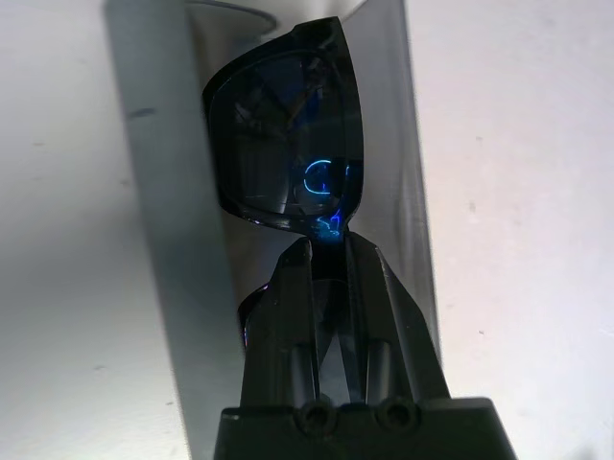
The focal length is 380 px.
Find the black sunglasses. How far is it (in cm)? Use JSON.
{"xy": [288, 145], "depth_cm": 12.2}
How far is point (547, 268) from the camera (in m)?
0.248
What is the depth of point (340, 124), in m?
0.120
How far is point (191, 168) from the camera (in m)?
0.134
